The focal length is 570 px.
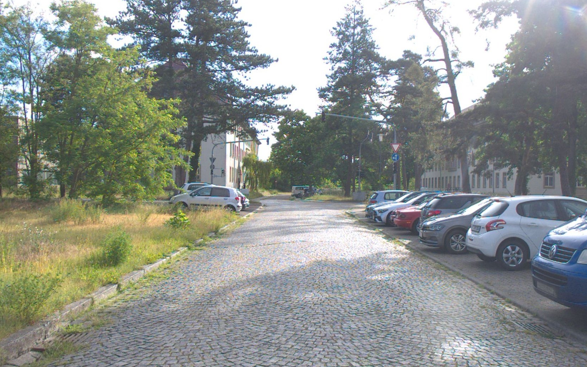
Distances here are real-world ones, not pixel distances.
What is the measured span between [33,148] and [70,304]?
79.8 ft

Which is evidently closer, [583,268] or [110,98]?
[583,268]

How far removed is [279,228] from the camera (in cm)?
2146

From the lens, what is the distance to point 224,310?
7282mm

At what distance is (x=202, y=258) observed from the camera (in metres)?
12.8

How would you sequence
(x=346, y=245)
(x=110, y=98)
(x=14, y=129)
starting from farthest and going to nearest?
1. (x=14, y=129)
2. (x=110, y=98)
3. (x=346, y=245)

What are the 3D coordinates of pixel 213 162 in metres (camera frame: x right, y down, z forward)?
(-10.99, -2.72, 78.44)

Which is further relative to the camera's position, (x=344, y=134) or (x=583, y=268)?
(x=344, y=134)

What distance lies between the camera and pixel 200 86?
155 ft

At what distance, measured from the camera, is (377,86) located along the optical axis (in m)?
75.4

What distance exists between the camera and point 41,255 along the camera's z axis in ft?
33.4

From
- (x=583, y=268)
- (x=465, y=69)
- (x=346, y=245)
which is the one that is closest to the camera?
(x=583, y=268)

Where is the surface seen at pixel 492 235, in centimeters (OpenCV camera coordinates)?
(415, 104, 1194)

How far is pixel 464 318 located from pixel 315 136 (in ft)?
217

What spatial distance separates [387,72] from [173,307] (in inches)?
2552

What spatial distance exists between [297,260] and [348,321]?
5345 mm

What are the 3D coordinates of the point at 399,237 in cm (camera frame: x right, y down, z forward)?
(357, 173, 1915)

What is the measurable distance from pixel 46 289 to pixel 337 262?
6334 mm

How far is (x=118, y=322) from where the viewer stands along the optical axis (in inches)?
269

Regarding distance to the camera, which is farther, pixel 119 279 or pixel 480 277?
pixel 480 277

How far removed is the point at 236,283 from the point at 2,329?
399 cm

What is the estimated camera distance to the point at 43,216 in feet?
74.8

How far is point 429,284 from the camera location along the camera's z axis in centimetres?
960
